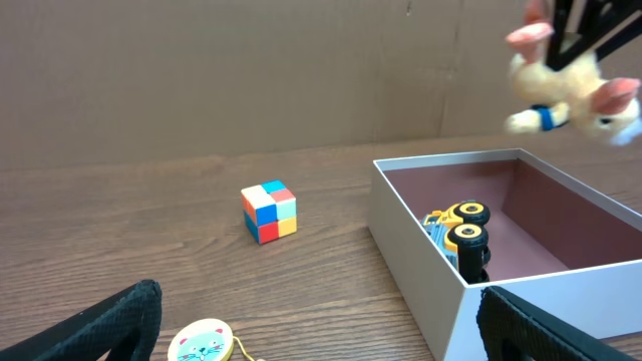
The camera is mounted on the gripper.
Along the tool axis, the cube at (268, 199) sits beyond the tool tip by 25.3 cm.
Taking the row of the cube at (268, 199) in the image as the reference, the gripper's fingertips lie below it.
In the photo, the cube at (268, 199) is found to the left of the gripper.
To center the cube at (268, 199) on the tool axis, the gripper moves 6.0 cm left and 10.9 cm down.
